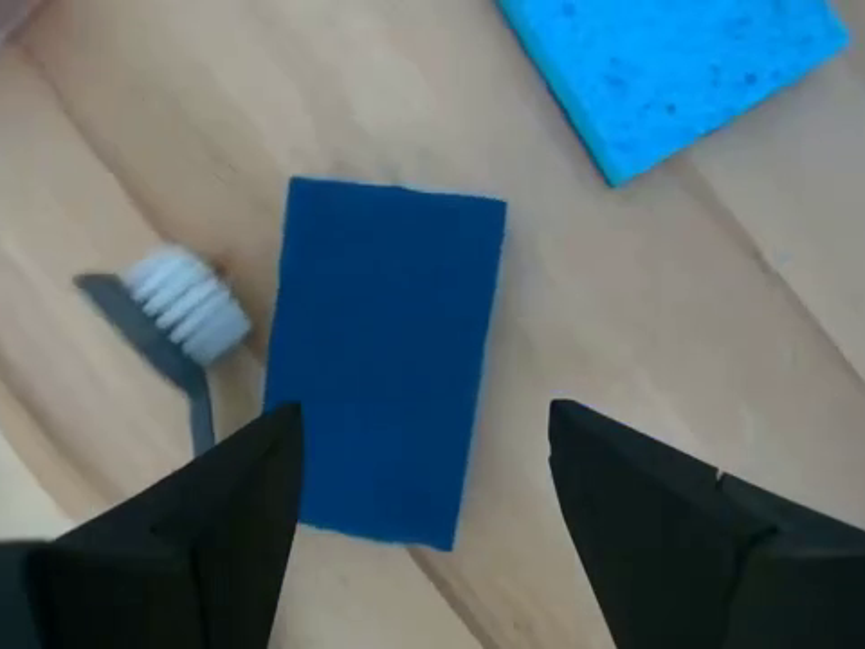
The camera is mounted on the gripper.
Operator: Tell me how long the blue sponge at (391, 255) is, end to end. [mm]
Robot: 104 mm
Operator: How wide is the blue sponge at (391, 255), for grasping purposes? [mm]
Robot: 63 mm
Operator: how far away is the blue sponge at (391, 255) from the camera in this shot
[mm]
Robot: 169 mm
